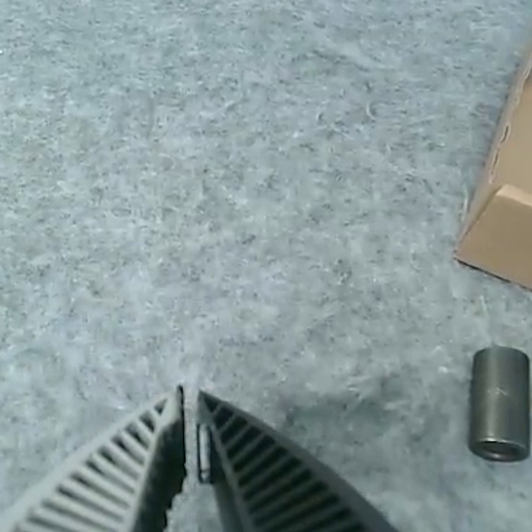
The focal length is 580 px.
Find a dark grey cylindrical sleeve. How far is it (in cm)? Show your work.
Pixel: (501, 392)
Edge pixels: (499, 347), (499, 461)
Apparent span = 461 - 347 = 114 px
Actual span ~ 3.8 cm
Distance = focal length * actual span / apparent span = 580 * 3.8 / 114 = 19.3 cm
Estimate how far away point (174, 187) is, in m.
0.244
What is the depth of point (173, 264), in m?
0.227
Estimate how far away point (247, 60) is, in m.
0.284
